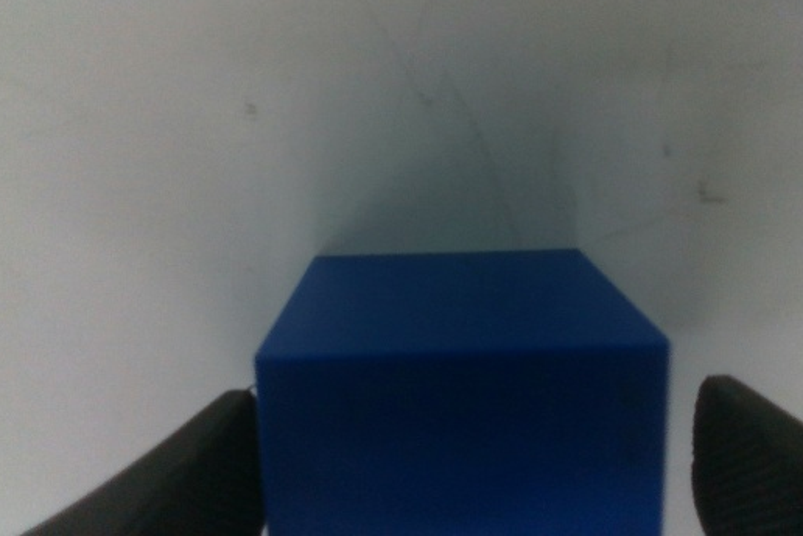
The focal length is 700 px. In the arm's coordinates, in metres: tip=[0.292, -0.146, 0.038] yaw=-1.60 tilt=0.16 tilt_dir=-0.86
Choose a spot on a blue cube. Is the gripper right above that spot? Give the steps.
Blue cube: at (462, 370)
Spot straight below the gripper: (477, 439)
Error right in the image: about -0.004 m
Error up in the image: about 0.021 m
Image right, in the arm's axes = (cos(yaw), sin(yaw)) = (cos(-1.60), sin(-1.60)) = (-0.029, -1.000)
Image up, in the arm's axes = (-sin(yaw), cos(yaw)) = (1.000, -0.029)
Move = error right * image right + error up * image up = -0.004 * (-0.029, -1.000) + 0.021 * (1.000, -0.029) = (0.021, 0.003) m
Goal = tip + move = (0.292, -0.146) + (0.021, 0.003) = (0.313, -0.143) m
Distance to move = sqrt(0.021^2 + 0.003^2) = 0.021 m
Lined up (within 0.02 m)? 0.021 >= 0.02, so no
